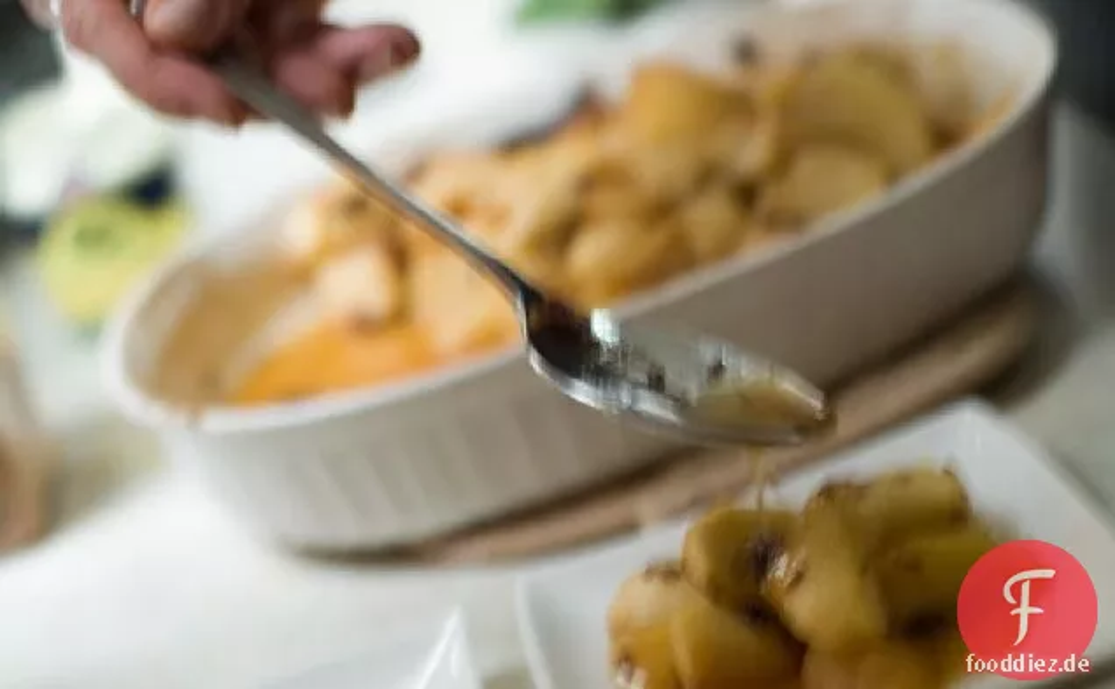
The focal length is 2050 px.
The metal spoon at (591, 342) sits 43.2 cm from the camera.
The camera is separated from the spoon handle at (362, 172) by 45.4 cm.
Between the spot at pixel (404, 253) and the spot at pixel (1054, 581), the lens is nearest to the spot at pixel (1054, 581).
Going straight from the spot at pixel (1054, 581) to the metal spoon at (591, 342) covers 10.7 cm.
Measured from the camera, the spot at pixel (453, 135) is 64.4 cm away.
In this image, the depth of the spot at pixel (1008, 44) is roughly 56.3 cm.
